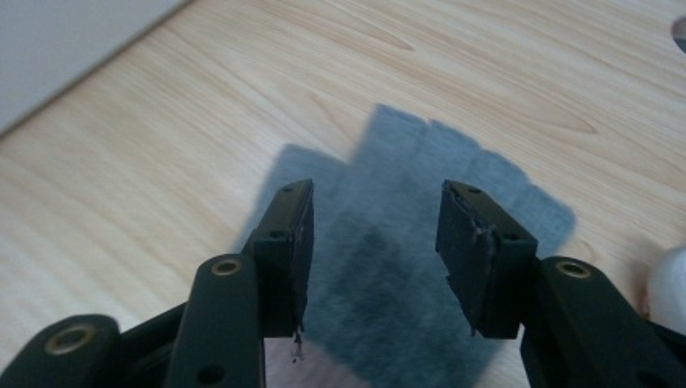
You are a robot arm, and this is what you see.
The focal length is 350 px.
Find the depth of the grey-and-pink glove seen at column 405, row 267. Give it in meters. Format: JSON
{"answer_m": 0.127}
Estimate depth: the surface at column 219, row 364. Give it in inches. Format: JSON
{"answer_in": 1.9}
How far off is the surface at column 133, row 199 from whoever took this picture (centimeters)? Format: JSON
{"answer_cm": 14.2}
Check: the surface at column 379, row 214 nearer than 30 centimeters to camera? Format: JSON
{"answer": true}
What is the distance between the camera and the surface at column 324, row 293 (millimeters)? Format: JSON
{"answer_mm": 124}
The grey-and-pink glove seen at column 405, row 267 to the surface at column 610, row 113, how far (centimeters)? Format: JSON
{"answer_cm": 13.5}
